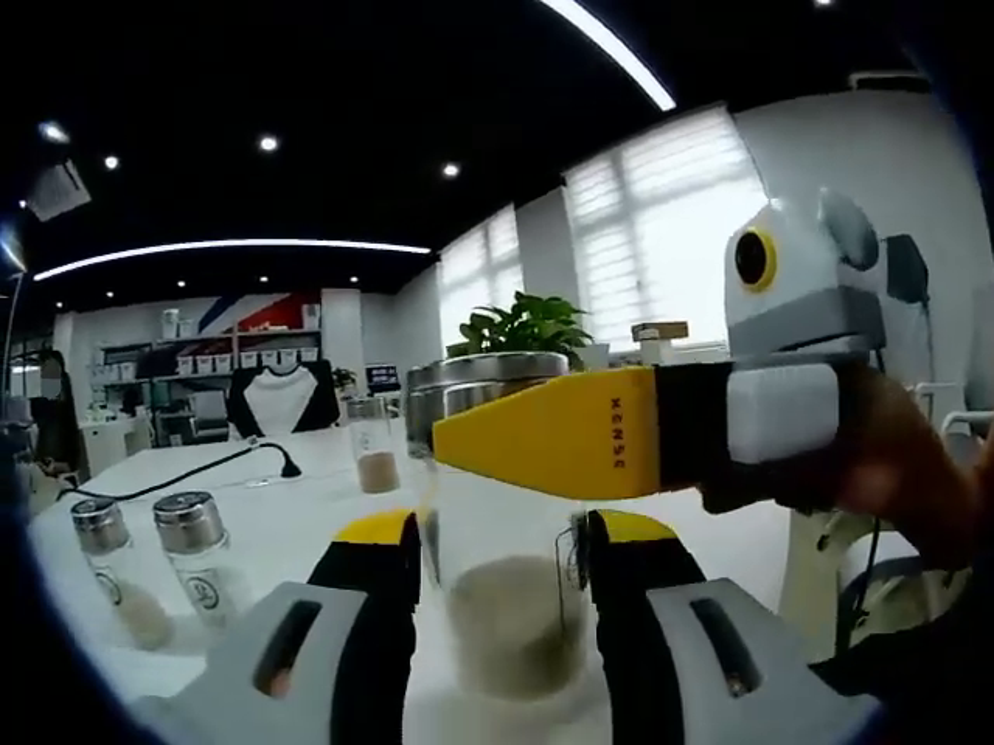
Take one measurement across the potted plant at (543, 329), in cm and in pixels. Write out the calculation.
Actual size ≈ 35.7 cm
Opposite edges: (467, 322), (588, 334)
Apparent size = √((588 − 467)² + (334 − 322)²) = 122 px
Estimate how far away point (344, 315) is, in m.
4.895
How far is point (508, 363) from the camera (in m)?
0.083
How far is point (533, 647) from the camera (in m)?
0.075
